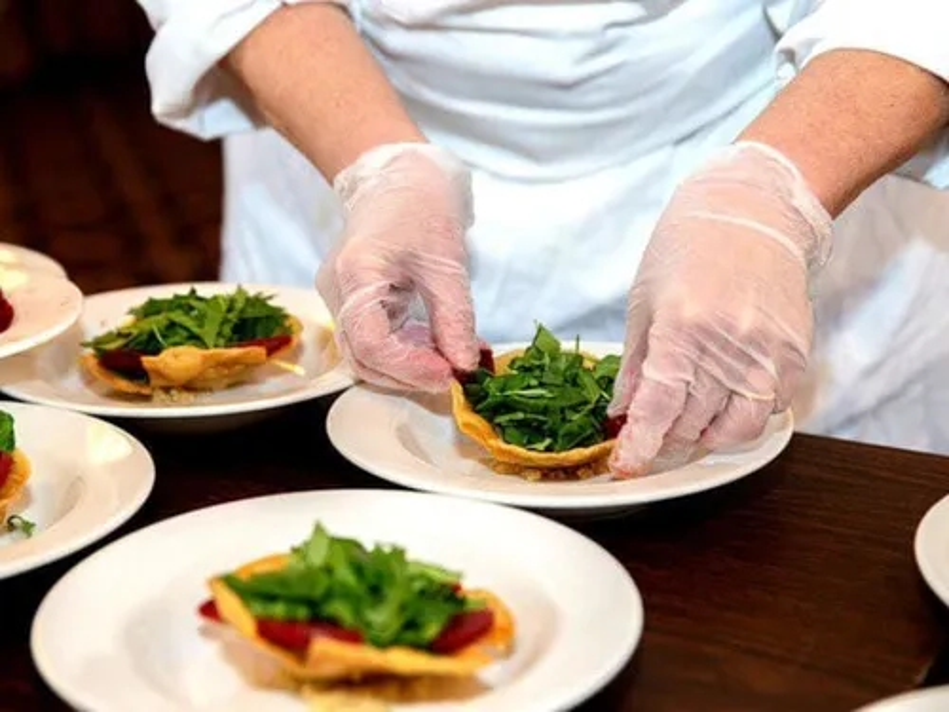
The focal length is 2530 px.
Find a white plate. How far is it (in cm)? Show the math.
Position in the image: (464, 469)
Edges: (331, 439), (767, 462)
Size in pixels = sqrt((767 - 331)^2 + (462 - 439)^2) = 437 px
Actual size: about 22.5 cm
Depth = focal length * actual size / size in pixels = 2530 * 22.5 / 437 = 130.3 cm
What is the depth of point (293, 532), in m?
1.20
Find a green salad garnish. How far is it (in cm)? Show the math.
Position in the image: (357, 591)
Edges: (224, 576), (483, 606)
Size in pixels = sqrt((483 - 224)^2 + (606 - 576)^2) = 261 px
Actual size: about 11.0 cm
Depth = focal length * actual size / size in pixels = 2530 * 11.0 / 261 = 106.6 cm
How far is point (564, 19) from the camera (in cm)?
150.8
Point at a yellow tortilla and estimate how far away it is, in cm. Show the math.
Position in the image: (361, 654)
Edges: (221, 616), (505, 654)
Size in pixels = sqrt((505 - 221)^2 + (654 - 616)^2) = 287 px
Actual size: about 11.9 cm
Depth = focal length * actual size / size in pixels = 2530 * 11.9 / 287 = 104.9 cm
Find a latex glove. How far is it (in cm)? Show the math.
Position in the image: (720, 310)
Edges: (644, 473), (777, 154)
Size in pixels = sqrt((777 - 644)^2 + (473 - 154)^2) = 346 px
Actual size: about 17.6 cm
Depth = focal length * actual size / size in pixels = 2530 * 17.6 / 346 = 128.7 cm
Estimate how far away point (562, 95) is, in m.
1.54
